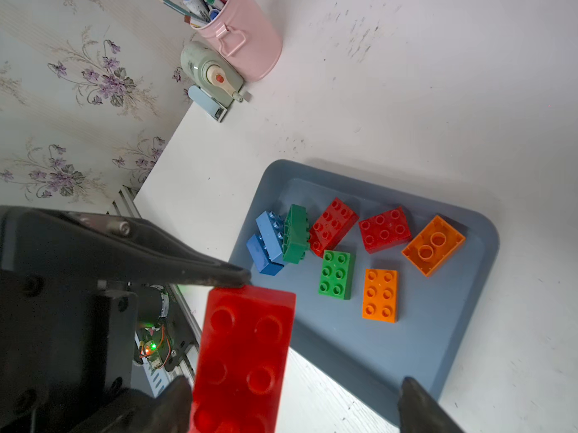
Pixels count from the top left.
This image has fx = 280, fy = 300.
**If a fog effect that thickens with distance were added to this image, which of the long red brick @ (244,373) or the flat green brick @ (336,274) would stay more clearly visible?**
the long red brick

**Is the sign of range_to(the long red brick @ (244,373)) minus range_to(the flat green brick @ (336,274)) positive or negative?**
negative

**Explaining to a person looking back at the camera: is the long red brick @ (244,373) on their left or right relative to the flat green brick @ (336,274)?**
right

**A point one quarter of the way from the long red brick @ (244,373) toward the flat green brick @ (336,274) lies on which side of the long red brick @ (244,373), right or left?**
right

